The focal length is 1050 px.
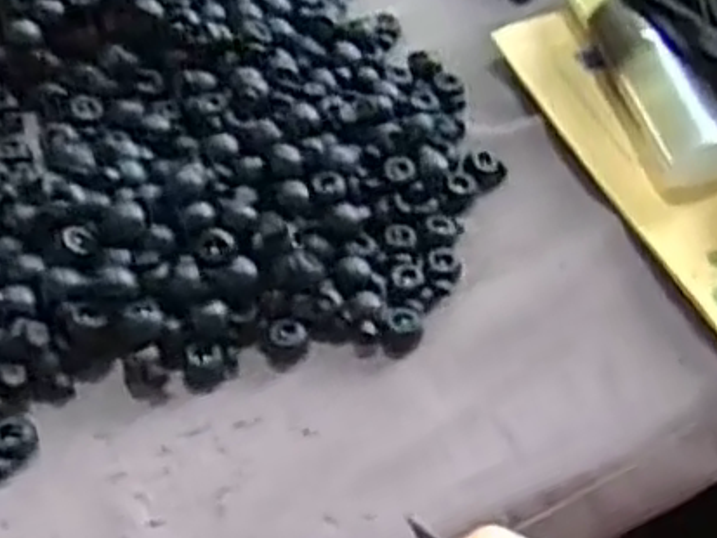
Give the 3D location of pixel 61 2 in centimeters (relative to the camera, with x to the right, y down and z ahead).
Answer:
(-12.6, -11.5, 48.3)

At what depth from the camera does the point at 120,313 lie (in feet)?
1.299

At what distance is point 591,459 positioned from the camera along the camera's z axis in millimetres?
375

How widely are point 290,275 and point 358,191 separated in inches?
2.15

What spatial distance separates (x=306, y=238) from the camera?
1.383ft

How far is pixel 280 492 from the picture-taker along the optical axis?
37.4cm

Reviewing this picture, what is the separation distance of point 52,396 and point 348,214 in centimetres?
12.8

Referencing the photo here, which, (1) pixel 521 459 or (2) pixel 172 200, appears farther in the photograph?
(2) pixel 172 200

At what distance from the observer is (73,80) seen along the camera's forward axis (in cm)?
48.3

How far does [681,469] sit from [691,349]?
49 millimetres

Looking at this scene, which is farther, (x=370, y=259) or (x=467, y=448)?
(x=370, y=259)

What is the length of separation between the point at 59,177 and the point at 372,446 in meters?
0.158

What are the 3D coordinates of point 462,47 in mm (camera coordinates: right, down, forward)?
(50, -106, 508)

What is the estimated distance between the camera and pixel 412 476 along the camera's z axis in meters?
0.373

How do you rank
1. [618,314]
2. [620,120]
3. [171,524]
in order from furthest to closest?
[620,120]
[618,314]
[171,524]

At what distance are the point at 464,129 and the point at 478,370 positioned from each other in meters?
0.128

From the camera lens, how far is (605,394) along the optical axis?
1.284ft

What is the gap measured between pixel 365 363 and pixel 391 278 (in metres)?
0.036

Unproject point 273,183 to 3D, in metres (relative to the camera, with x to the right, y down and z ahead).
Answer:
(-0.033, -0.034, 0.430)

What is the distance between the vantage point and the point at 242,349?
0.404 meters

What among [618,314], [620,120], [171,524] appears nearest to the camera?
[171,524]

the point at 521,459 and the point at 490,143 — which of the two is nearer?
the point at 521,459

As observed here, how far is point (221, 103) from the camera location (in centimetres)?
45.7
